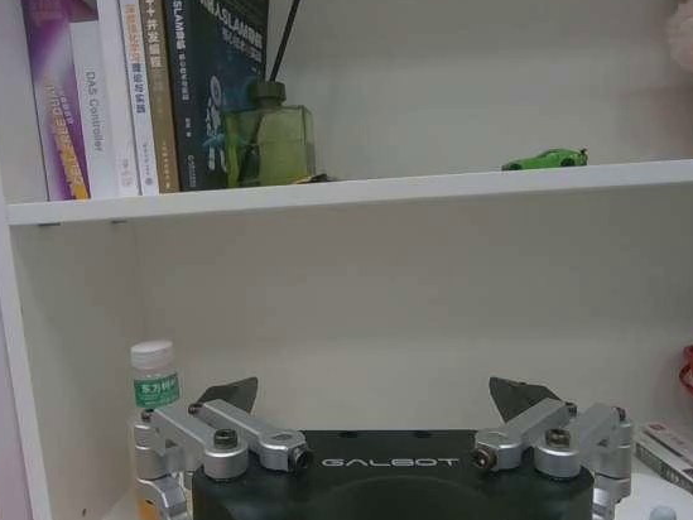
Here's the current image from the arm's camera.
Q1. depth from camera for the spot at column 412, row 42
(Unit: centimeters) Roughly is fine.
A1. Approx. 64 centimeters

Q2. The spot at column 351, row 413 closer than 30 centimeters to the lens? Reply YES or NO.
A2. NO

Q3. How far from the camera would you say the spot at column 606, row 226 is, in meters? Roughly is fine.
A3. Approx. 0.65 meters

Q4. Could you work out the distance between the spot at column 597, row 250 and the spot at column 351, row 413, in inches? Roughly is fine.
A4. Approx. 16 inches

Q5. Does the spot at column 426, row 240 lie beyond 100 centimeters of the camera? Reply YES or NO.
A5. NO

